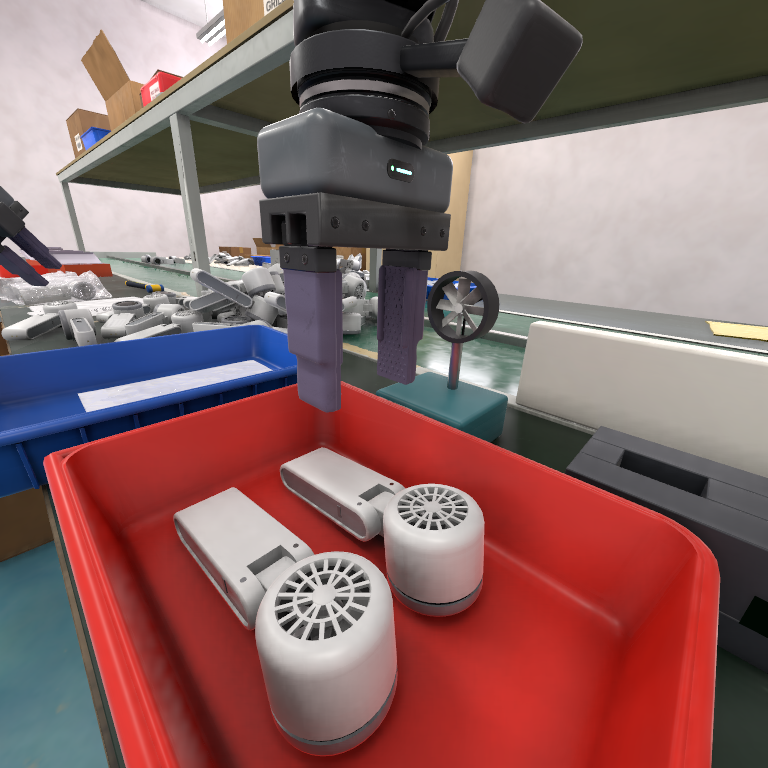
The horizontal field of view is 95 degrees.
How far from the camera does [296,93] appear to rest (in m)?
0.174

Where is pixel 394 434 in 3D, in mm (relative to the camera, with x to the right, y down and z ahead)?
(9, 43, 299)

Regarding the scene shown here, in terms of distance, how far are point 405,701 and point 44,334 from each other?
0.946 meters

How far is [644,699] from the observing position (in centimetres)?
12.7

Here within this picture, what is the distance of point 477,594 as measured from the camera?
0.196m

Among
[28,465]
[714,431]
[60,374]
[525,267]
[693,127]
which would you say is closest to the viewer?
[28,465]

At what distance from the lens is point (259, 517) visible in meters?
0.221

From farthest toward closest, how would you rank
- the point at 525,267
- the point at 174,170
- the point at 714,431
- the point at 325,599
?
the point at 525,267
the point at 174,170
the point at 714,431
the point at 325,599

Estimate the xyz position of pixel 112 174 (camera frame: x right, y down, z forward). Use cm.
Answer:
(-167.5, -129.3, 216.4)

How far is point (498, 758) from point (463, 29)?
0.893 meters

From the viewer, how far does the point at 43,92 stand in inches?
135.73

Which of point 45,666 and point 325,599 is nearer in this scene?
point 325,599

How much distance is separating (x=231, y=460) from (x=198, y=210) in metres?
1.020

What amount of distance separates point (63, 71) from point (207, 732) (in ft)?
18.482

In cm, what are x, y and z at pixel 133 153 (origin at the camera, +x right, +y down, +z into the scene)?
(-113.9, -104.8, 159.5)

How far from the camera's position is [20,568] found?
41.75 inches

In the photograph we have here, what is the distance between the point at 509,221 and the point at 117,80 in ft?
9.068

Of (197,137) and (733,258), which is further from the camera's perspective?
(733,258)

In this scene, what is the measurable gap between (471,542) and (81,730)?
1062 millimetres

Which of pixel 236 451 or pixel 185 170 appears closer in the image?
pixel 236 451

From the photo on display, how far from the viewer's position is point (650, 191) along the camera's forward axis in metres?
2.412

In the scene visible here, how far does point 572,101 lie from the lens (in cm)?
87.1

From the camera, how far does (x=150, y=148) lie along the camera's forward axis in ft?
4.898
